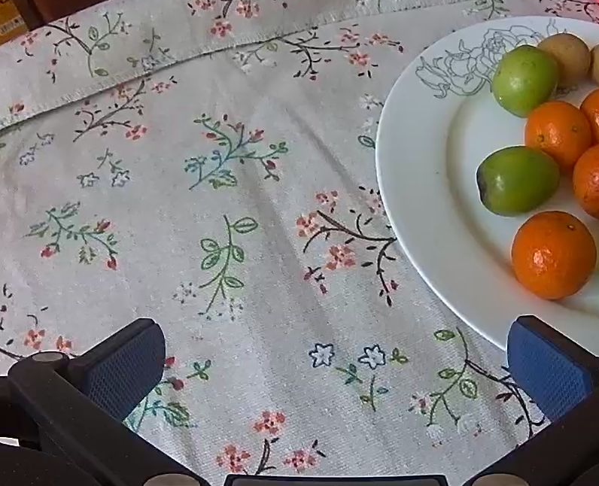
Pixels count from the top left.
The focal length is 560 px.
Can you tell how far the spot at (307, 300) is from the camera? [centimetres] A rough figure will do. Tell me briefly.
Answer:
Looks like 22 cm.
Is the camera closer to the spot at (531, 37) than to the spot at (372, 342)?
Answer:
no
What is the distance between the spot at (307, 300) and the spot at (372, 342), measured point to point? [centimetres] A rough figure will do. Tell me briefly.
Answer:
3 cm or so.
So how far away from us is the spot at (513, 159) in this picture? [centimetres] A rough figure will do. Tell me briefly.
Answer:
20 cm, roughly.
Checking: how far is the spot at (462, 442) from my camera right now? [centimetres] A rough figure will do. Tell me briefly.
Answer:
Approximately 18 cm.
